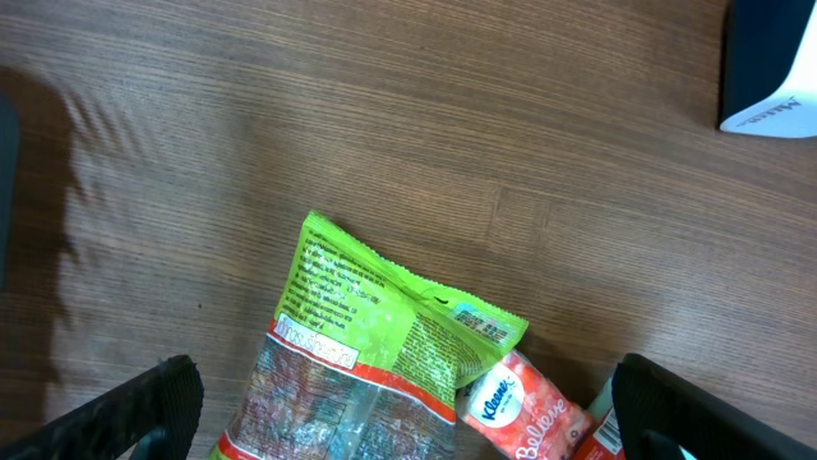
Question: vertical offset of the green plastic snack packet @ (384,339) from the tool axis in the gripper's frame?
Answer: 0.078 m down

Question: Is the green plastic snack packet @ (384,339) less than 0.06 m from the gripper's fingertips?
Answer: nope

